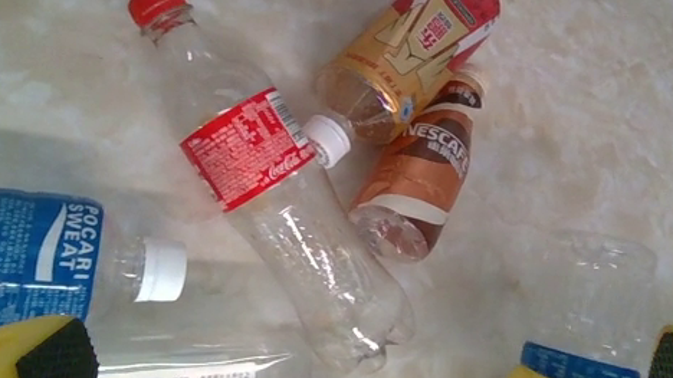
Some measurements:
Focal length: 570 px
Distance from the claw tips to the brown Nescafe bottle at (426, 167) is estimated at twenty-six centimetres.
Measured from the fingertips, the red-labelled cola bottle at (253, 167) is twenty-one centimetres away.
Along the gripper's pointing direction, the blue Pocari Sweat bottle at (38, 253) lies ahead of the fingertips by twelve centimetres.
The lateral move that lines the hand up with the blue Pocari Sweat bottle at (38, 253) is fourteen centimetres to the left.
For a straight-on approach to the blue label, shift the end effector twelve centimetres to the right and nineteen centimetres down.
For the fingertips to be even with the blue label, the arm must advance sixteen centimetres.
